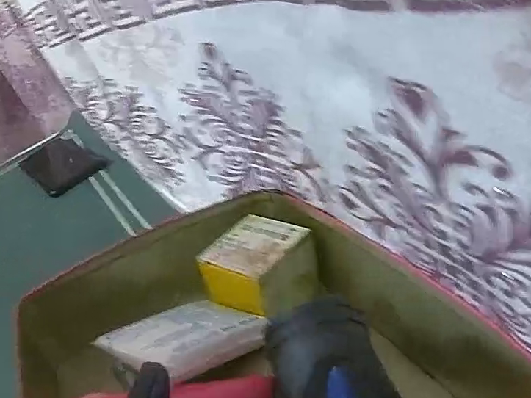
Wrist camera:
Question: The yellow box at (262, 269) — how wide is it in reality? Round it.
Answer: Roughly 0.07 meters.

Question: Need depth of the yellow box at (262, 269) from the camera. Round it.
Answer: Roughly 0.24 meters.

